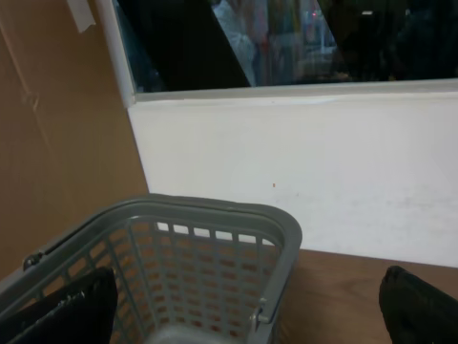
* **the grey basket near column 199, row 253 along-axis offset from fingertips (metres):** 0.276
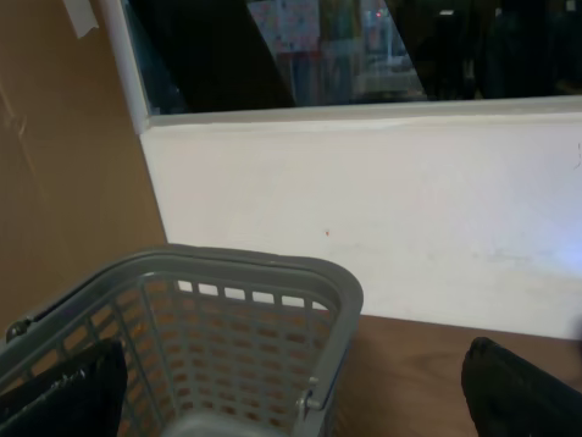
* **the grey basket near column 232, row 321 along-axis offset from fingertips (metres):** 0.278
